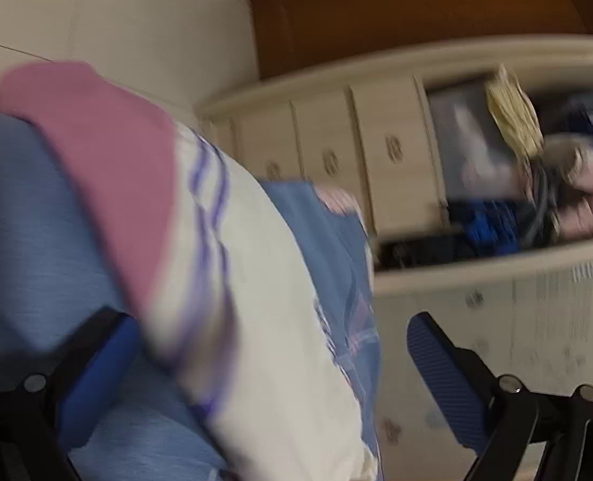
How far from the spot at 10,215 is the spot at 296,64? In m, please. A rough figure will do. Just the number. 1.51
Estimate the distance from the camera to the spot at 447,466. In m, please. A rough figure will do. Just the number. 0.80
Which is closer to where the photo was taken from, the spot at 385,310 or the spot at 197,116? spot at 385,310
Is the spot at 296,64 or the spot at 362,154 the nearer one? spot at 362,154
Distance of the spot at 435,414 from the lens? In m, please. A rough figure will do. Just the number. 0.81
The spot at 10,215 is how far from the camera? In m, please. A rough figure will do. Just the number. 0.07
